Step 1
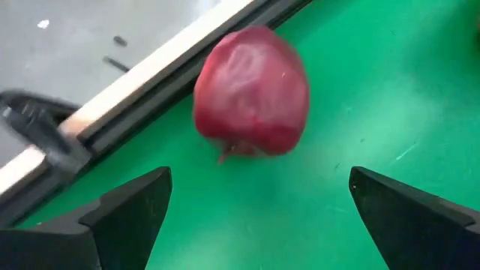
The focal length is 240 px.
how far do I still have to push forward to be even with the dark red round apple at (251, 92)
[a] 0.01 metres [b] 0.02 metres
[b]
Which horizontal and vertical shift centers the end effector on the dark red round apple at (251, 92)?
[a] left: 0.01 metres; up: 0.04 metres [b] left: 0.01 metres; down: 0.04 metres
[a]
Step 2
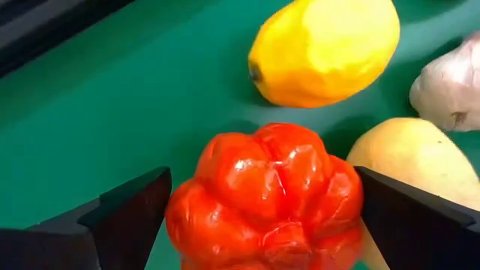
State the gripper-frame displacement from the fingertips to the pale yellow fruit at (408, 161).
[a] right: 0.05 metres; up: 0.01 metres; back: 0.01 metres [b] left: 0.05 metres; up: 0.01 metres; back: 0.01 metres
[a]
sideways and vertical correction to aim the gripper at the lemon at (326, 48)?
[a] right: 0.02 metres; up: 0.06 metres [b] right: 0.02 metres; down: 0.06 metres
[a]
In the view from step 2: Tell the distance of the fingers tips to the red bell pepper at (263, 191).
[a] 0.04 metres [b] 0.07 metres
[a]
